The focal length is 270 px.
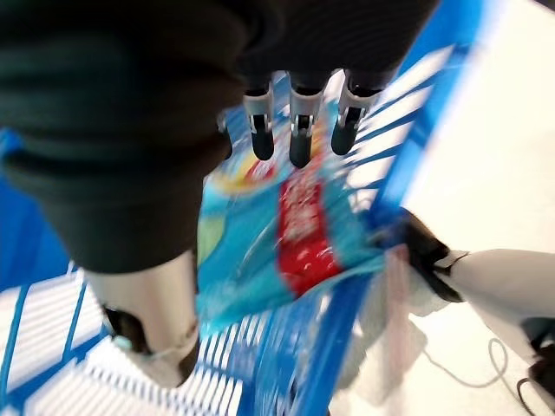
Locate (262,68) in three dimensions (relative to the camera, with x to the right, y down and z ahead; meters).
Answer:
(-0.001, -0.040, 0.072)

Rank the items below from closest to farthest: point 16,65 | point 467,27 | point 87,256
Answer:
point 16,65 < point 87,256 < point 467,27

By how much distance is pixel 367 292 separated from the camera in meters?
0.154

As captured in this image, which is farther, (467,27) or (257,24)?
(467,27)

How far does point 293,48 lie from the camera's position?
0.064m

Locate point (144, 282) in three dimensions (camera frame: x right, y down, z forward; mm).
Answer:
(-26, 13, 60)

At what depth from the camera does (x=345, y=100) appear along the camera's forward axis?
13.2 cm

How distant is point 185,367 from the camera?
8.1cm

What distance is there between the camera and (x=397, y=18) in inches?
2.30

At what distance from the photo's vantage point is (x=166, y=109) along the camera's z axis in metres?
0.044

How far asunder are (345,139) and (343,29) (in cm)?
9.2

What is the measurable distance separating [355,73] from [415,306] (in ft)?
1.933

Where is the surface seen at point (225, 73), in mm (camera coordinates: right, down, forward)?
(-7, -28, 51)

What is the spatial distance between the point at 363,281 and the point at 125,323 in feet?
0.410

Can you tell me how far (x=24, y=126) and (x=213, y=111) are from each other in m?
0.029

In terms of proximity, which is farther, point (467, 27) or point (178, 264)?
point (467, 27)

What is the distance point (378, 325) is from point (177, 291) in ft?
1.916

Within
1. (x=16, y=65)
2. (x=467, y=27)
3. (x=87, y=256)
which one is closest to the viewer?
(x=16, y=65)

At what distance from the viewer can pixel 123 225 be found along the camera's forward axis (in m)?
0.052

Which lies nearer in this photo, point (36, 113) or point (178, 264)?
point (36, 113)

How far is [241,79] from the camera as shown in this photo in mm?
69

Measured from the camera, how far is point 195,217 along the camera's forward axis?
0.062m

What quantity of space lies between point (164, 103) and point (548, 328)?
329 mm
